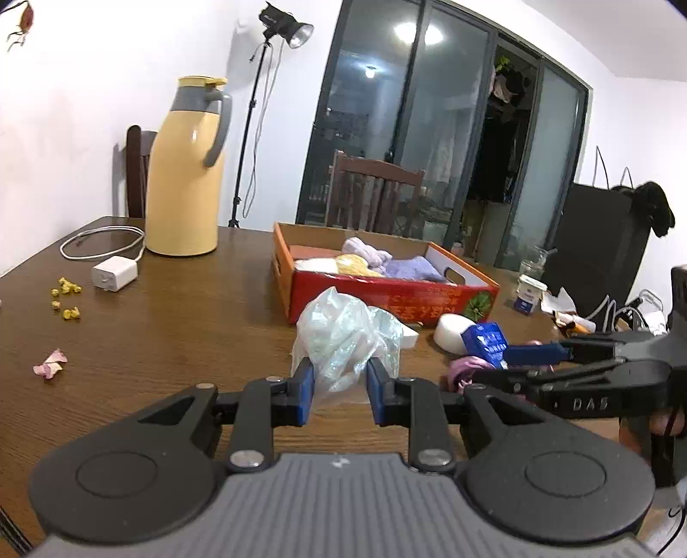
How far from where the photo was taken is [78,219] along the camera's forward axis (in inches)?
21.38

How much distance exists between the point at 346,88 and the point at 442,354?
6.769 ft

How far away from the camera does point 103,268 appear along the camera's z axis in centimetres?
34.7

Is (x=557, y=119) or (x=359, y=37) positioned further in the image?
(x=557, y=119)

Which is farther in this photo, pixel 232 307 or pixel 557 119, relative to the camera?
pixel 557 119

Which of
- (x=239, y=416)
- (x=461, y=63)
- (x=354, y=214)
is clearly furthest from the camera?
(x=461, y=63)

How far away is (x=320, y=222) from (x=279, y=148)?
0.61 meters

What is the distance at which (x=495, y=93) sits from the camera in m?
2.53

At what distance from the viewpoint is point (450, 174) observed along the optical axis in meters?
2.24

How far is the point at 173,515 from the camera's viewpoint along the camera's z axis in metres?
0.04

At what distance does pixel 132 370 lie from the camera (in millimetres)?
249

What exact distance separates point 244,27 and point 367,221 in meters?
1.48

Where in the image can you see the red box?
(387, 301)

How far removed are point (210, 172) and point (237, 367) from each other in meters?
0.35

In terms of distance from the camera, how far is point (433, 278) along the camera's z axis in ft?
1.92

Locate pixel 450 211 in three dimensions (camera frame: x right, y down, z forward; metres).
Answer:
(0.841, -0.590, 2.360)

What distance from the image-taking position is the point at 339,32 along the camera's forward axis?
5.353ft

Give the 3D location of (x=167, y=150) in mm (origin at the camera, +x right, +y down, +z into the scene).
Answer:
(-285, -221, 431)

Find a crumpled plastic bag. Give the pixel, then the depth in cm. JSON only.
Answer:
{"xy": [344, 339], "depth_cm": 13.9}
